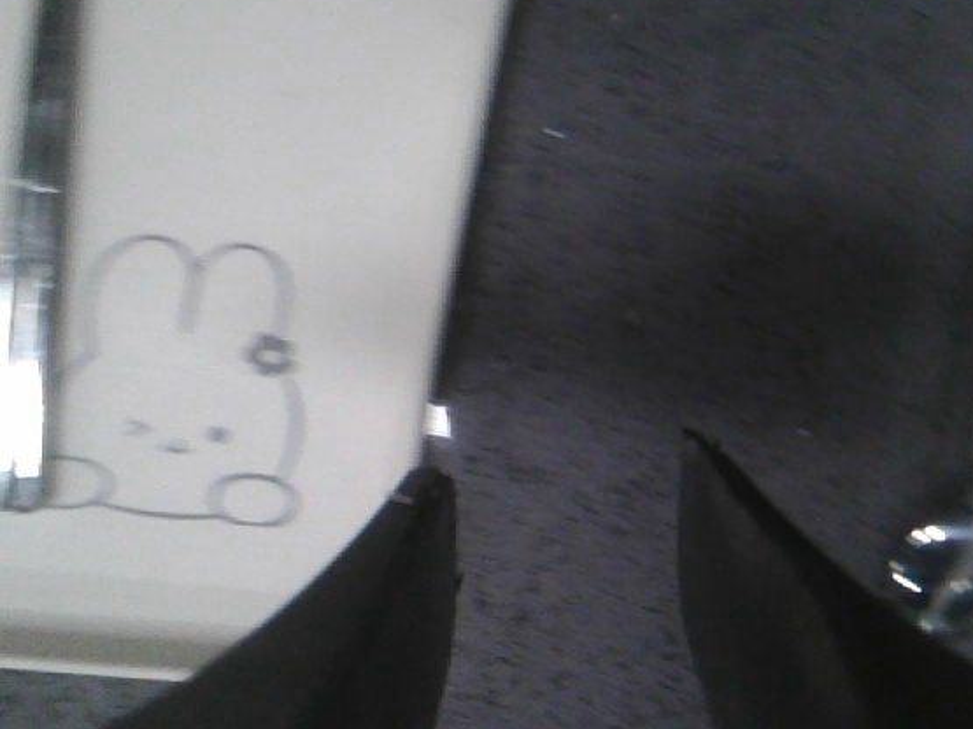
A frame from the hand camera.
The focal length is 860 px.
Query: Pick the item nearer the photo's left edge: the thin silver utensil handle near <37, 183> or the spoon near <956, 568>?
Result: the thin silver utensil handle
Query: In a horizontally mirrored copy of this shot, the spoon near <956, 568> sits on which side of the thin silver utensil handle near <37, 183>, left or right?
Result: left
